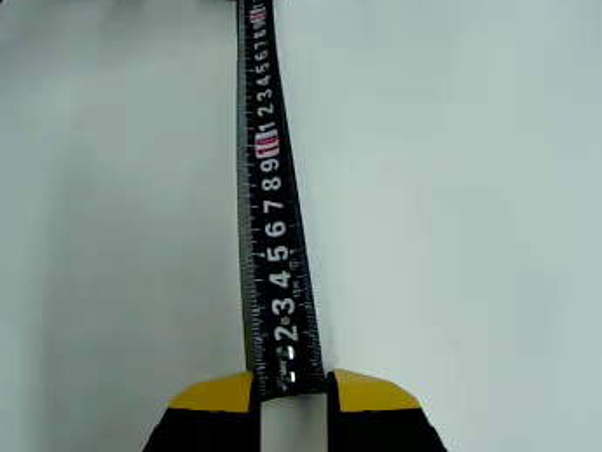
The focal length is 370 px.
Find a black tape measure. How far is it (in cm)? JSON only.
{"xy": [280, 313], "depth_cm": 12.3}
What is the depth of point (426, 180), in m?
0.17
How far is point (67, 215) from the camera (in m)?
0.15
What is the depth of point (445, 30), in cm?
22.6
